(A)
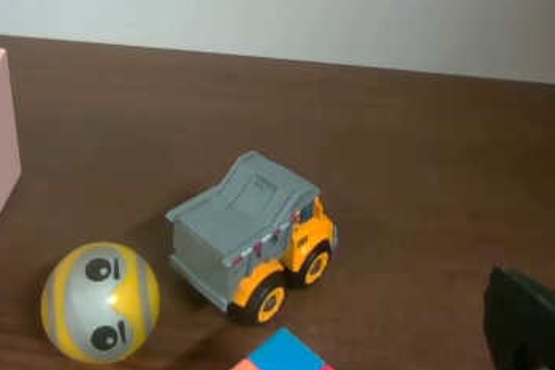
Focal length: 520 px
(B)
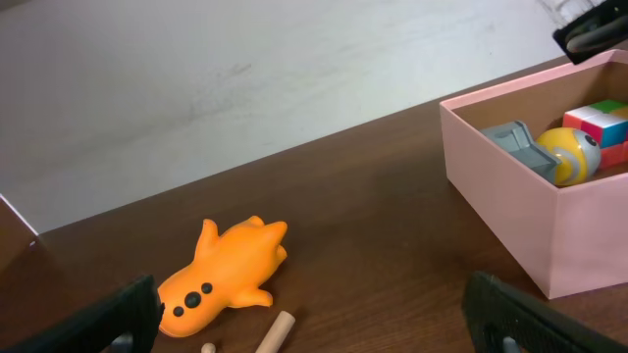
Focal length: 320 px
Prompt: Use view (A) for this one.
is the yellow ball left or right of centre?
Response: left

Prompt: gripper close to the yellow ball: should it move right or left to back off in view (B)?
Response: left

